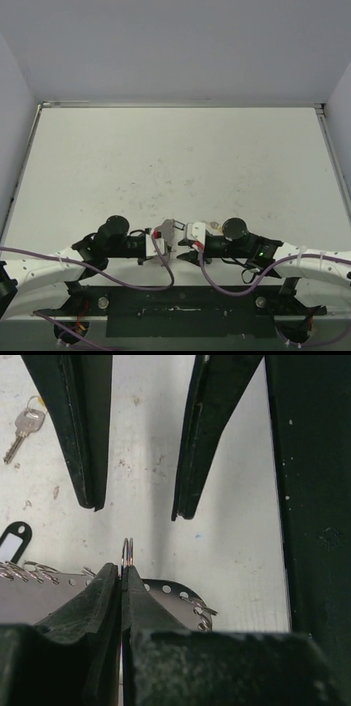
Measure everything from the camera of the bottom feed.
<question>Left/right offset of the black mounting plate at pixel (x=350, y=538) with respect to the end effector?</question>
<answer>Probably 5.4 inches right.</answer>
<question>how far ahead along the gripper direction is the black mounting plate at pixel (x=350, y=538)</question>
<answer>1.5 inches forward.</answer>
